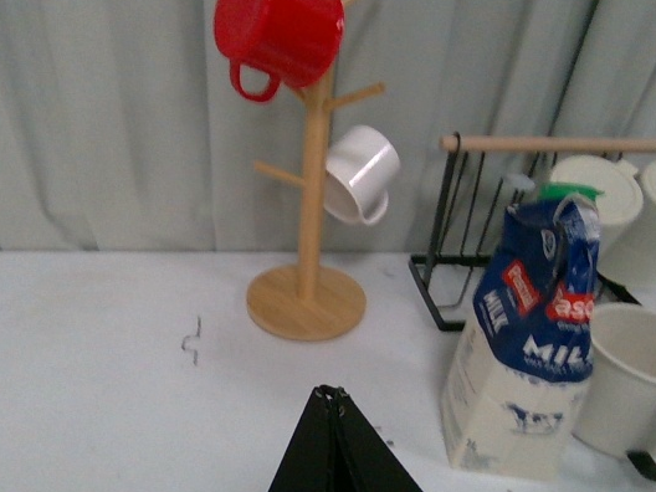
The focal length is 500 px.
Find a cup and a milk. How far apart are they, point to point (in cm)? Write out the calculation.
Cup: pixel (634, 379), depth ≈ 33.4 cm
Milk: pixel (523, 342), depth ≈ 28.2 cm
Offset across the image ≈ 10.6 cm
Depth offset = 33.4 - 28.2 = 5.2 cm
Distance = √(offset across the image² + depth offset²) = √(10.6² + 5.2²) = 11.8 cm
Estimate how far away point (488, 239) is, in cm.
59.4
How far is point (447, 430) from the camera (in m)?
0.383
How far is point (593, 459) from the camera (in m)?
0.378
